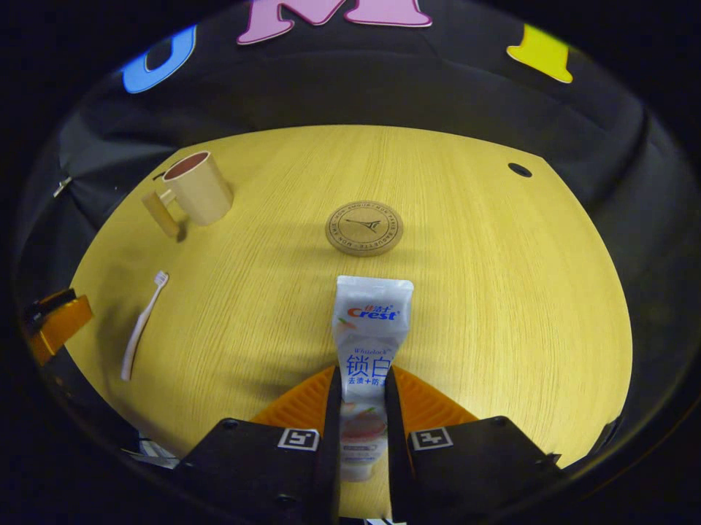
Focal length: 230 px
### What does the small round coaster at (364, 223) measure across?
(a) 5.5 inches
(b) 3.7 inches
(c) 1.7 inches
(d) 2.5 inches
b

### how far apart the cup at (196, 184) and the toothpaste at (361, 351)
(a) 11.4 inches
(b) 18.6 inches
(c) 30.5 inches
a

### So which is further, the toothpaste at (361, 351) or the small round coaster at (364, 223)?
(a) the small round coaster
(b) the toothpaste
a

